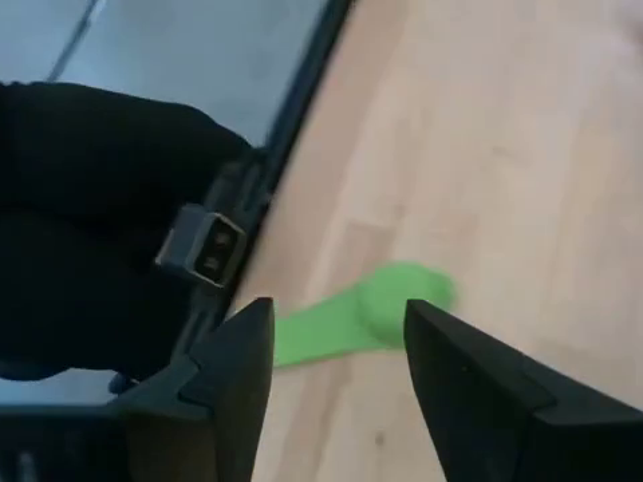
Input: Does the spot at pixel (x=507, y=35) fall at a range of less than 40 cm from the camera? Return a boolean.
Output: True
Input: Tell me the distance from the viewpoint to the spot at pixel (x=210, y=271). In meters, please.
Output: About 0.289 m
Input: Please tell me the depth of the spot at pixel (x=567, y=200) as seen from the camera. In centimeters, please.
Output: About 27.4 cm
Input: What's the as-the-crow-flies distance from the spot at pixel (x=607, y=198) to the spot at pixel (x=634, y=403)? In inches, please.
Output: About 4.5 in
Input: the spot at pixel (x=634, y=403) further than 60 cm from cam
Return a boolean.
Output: False
